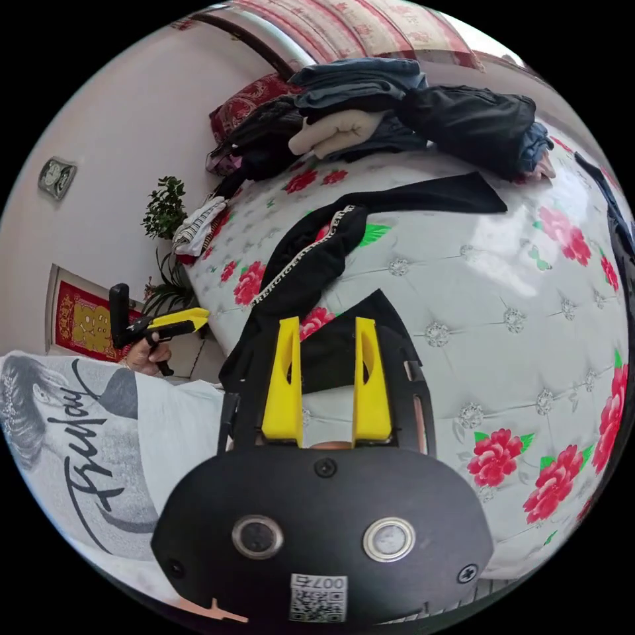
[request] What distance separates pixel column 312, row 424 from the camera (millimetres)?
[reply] Approx. 291 mm.
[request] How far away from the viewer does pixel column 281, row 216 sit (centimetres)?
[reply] Approx. 58.3 cm.
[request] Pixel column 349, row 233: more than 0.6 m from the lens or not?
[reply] No.
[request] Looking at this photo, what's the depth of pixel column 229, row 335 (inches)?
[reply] Approx. 19.5 in.
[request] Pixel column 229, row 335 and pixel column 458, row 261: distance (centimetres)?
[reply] Approx. 56.8 cm.
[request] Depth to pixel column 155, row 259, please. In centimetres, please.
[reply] Approx. 128.7 cm.
